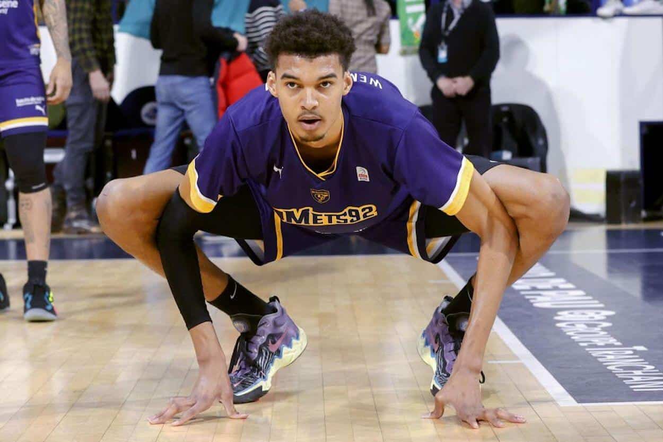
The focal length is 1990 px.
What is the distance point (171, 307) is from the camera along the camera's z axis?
30.8 feet

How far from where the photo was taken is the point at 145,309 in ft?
30.6

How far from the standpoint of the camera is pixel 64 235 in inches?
604

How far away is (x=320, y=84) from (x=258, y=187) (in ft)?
3.29

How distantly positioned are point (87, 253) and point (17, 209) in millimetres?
3207

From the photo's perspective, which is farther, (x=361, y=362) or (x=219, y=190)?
(x=361, y=362)

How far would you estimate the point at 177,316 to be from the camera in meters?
8.97

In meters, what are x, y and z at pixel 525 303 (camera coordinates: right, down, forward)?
(0.90, 0.39, 9.22)

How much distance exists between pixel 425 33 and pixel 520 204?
9723 millimetres

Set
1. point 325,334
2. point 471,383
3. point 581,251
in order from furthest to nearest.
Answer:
point 581,251
point 325,334
point 471,383

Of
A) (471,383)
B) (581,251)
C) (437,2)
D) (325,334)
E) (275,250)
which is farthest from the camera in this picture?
(437,2)

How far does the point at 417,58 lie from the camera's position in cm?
1733

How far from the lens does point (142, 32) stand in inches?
590

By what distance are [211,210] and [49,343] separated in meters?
1.95

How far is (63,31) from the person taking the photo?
31.0ft

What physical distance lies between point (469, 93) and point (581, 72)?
2296mm

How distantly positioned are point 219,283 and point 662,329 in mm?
2206

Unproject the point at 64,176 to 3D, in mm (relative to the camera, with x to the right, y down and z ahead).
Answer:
(-2065, -342, 15367)

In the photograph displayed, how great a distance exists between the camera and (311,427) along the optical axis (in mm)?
5707

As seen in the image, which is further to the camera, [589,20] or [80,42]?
[589,20]

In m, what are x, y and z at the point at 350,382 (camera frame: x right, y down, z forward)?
(0.07, 0.54, 6.68)

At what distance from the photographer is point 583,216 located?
1702 centimetres

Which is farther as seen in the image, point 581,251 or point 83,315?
point 581,251
